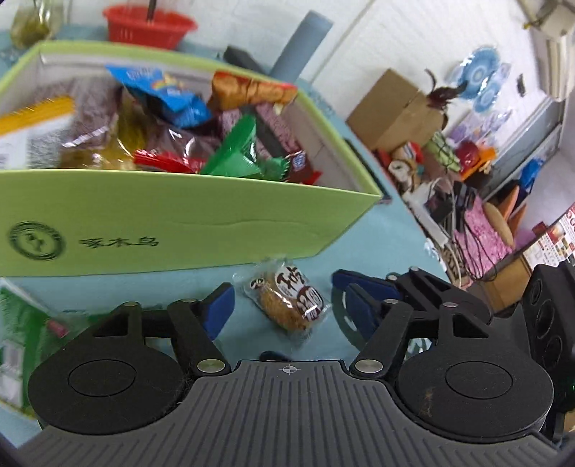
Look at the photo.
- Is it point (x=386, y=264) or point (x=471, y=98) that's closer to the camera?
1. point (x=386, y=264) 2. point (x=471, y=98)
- 1.
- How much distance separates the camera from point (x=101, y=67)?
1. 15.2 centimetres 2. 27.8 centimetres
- 1.
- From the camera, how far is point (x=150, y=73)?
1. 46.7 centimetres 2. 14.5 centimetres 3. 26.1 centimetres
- 2.
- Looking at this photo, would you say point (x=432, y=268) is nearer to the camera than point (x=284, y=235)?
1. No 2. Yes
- 1.
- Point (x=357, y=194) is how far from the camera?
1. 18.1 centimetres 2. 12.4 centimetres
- 1.
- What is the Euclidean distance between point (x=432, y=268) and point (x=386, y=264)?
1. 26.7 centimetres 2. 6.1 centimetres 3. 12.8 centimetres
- 3.
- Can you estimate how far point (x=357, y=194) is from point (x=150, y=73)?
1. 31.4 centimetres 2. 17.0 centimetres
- 2.
